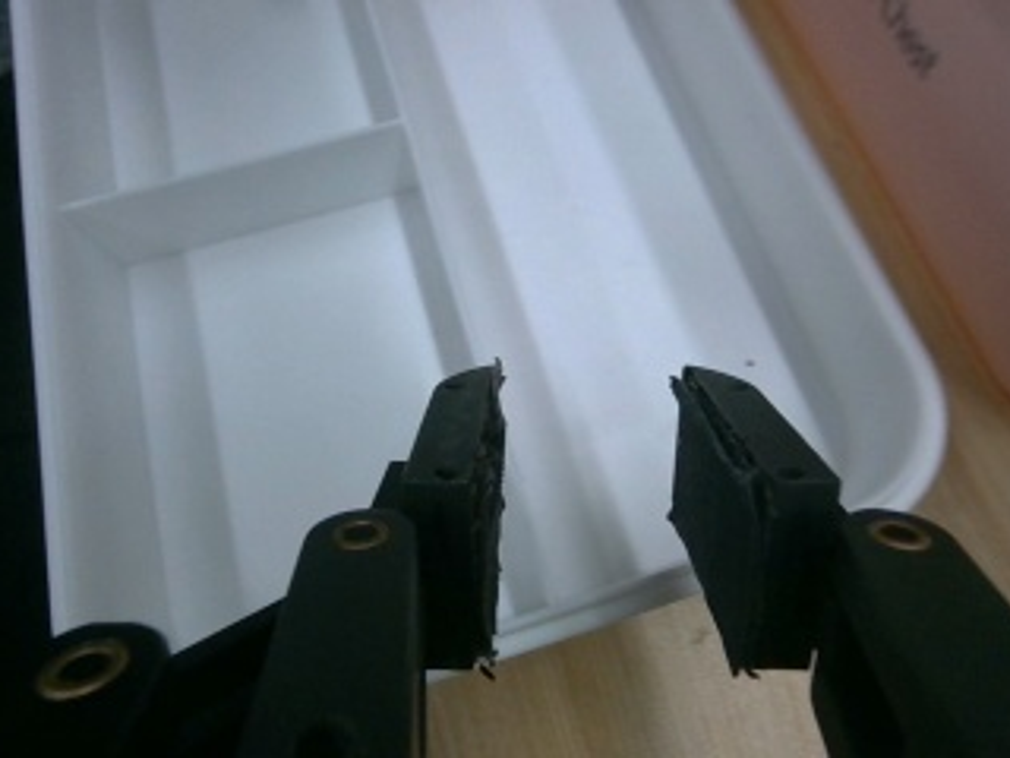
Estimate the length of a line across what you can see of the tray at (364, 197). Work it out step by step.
True span ≈ 16.9 cm
Edges: (36, 326), (907, 326)
Span in pixels = 907 − 36 = 871 px
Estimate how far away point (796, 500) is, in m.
0.072
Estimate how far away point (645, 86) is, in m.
0.182
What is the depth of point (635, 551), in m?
0.143
